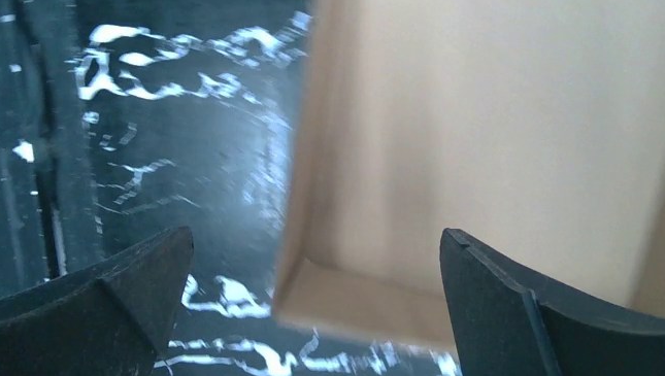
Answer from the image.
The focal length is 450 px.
(1) Give the 3D distance separating the point at (655, 88) and the point at (374, 91). In cm, please. Number only.
Solution: 13.8
(2) which is deeper the point at (589, 332) or the point at (655, 88)
Solution: point at (655, 88)
(3) Range to the point at (301, 263) (cm)? Number only.
Solution: 25.1
(4) Give me the depth of the point at (58, 79). In cm, please. Number only.
Solution: 26.5
(5) What depth would a depth sensor at the camera report for the point at (374, 91) (cm)? Number only.
Solution: 23.1
(6) what depth is the point at (52, 122) at
In cm, please. Number only.
Solution: 26.7
(7) What's the depth to the point at (453, 56) (cm)? Number only.
Solution: 22.4
